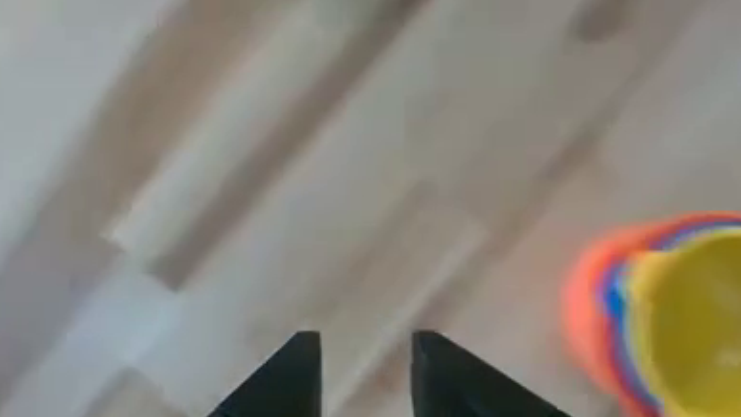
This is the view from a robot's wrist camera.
How far apart are the jaw tips and the yellow cup? Round it.
Answer:
roughly 20 cm
